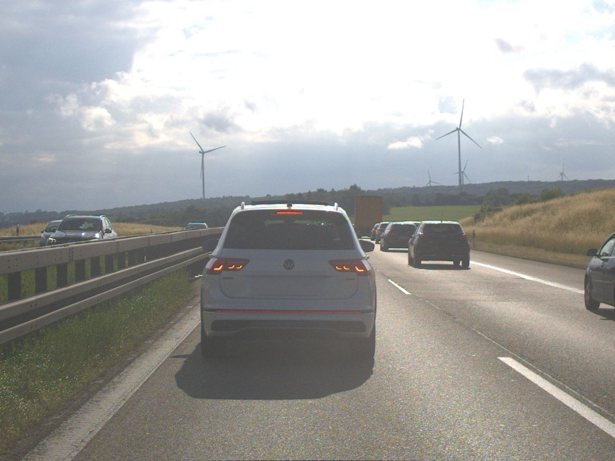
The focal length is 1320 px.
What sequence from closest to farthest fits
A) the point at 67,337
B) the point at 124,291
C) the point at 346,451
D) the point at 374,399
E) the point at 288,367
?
1. the point at 346,451
2. the point at 374,399
3. the point at 67,337
4. the point at 288,367
5. the point at 124,291

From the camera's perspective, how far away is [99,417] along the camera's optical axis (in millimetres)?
10025

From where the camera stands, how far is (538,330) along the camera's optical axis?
1802cm

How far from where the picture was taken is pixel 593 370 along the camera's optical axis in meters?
13.3

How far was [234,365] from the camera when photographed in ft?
43.9

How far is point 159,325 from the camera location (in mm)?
17412

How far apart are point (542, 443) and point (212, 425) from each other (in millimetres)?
2348

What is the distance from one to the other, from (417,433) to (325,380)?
114 inches

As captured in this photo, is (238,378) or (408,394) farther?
(238,378)

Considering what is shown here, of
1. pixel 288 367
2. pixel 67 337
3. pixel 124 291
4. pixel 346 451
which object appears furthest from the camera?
pixel 124 291

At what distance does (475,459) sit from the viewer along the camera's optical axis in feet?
27.0

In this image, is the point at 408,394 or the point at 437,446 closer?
the point at 437,446

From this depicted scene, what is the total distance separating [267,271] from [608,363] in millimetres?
3887

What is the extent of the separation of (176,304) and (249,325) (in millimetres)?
7463

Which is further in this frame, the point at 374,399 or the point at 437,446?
the point at 374,399

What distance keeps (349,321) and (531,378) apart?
5.94 feet

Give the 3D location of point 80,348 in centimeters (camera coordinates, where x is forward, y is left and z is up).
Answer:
(1184, 205, -105)

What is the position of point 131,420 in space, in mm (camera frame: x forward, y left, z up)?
(9824, 1311, -1405)

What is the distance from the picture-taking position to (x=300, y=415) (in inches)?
406

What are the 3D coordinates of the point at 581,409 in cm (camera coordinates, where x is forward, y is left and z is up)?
(1054, -219, -142)

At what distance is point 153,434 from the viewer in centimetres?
925

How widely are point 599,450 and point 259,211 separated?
17.9 ft

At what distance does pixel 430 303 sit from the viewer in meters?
23.5
